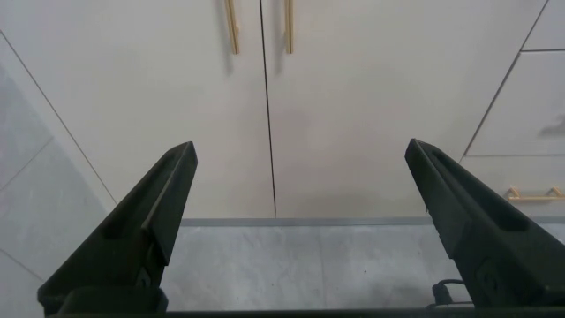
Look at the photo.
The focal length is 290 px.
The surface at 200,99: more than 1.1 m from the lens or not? nope
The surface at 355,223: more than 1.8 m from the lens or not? nope
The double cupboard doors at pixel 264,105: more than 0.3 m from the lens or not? yep
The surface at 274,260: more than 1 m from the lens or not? nope
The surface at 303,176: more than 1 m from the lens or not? nope
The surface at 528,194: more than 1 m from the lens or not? nope
